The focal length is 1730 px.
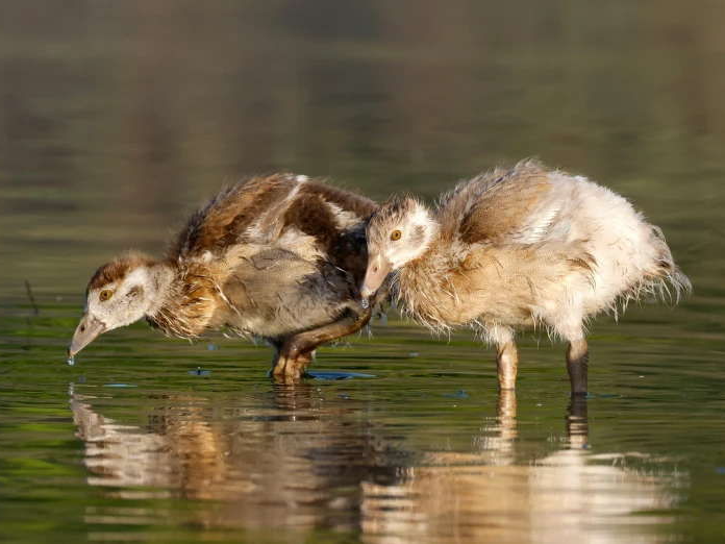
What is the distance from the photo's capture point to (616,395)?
10.7 m

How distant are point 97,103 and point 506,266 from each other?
2268 centimetres

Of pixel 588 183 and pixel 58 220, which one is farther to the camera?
pixel 58 220

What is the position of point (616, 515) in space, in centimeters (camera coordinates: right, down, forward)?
(113, 109, 770)

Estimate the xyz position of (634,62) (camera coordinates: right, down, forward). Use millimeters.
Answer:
(6196, -4774, 39256)

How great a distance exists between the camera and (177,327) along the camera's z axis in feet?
39.5

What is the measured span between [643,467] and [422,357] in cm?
354

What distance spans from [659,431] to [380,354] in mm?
3159

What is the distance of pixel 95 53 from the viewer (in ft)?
134

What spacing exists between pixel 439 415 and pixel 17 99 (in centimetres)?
2384

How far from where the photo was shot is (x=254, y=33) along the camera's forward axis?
45904 millimetres

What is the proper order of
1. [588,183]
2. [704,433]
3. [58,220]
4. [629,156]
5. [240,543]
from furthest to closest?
[629,156] > [58,220] > [588,183] > [704,433] > [240,543]

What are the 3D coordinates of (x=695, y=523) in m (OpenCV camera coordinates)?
(1.46, 1.10, 7.58)

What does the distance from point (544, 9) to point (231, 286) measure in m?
38.1

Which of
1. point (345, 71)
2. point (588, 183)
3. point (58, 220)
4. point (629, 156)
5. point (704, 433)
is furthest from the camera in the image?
point (345, 71)

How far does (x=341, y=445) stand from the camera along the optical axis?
9.18 meters

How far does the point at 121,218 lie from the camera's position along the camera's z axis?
64.0ft

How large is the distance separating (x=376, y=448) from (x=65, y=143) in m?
19.0

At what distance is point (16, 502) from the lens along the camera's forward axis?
796 centimetres

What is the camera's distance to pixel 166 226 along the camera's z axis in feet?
61.5

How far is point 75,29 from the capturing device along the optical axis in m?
45.8

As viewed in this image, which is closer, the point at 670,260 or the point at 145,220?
the point at 670,260

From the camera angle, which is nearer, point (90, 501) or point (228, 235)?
point (90, 501)
